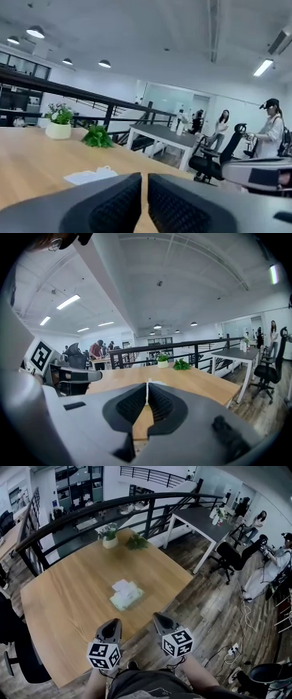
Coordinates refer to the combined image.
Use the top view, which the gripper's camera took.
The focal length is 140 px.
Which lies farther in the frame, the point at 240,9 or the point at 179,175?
the point at 240,9

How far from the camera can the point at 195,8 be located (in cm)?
266.5

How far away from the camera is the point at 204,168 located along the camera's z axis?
2.111 meters

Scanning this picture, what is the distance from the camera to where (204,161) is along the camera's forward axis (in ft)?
7.335

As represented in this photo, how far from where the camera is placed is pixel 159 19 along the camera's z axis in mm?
3361

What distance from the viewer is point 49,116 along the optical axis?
599mm

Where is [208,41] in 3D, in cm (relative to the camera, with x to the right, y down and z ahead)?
(195.2, -228.0, 384.5)

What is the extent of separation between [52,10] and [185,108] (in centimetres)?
585.9

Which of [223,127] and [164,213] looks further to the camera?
[223,127]

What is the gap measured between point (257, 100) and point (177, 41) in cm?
366.3

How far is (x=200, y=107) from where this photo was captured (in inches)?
211.16

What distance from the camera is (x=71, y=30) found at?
14.485 feet

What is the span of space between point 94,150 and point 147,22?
4.130 m

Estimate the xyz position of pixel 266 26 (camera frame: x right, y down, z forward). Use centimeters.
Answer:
(282.5, -202.2, 236.1)

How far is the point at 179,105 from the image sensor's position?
18.474 feet

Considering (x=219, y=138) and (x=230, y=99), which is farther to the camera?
(x=230, y=99)

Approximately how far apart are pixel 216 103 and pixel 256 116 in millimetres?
1639
